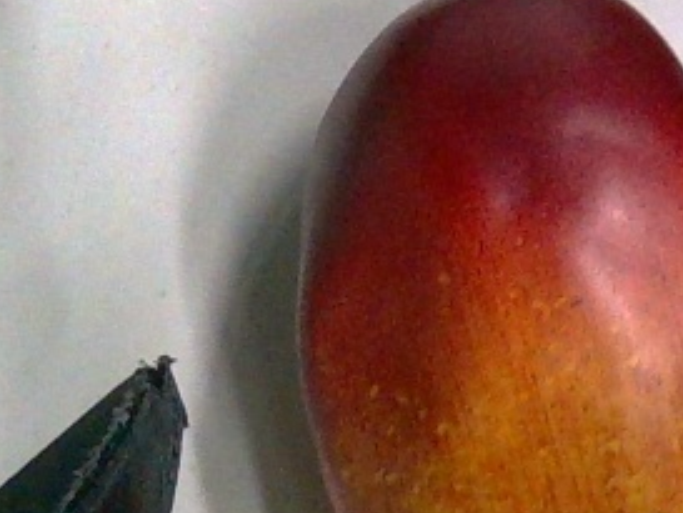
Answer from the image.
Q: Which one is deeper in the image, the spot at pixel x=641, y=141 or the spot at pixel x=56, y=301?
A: the spot at pixel x=56, y=301
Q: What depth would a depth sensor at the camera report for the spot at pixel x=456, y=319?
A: roughly 4.2 inches
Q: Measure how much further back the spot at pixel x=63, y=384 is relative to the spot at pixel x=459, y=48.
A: roughly 1.9 inches
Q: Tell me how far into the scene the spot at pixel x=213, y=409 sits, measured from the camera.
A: roughly 6.5 inches
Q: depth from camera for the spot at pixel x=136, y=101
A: roughly 7.0 inches
